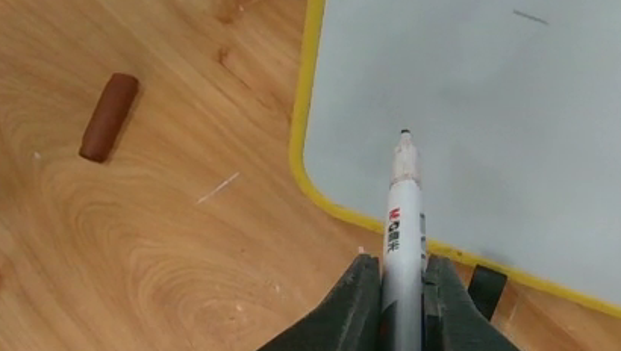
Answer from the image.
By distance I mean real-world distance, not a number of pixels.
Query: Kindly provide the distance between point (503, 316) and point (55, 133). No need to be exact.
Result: 9 inches
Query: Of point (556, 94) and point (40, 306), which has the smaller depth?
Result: point (556, 94)
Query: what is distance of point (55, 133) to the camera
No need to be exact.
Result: 13 inches
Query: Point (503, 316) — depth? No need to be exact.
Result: 11 inches
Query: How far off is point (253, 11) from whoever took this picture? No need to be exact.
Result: 13 inches
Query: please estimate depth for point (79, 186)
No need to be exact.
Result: 12 inches
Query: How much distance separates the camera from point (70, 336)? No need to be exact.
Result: 12 inches
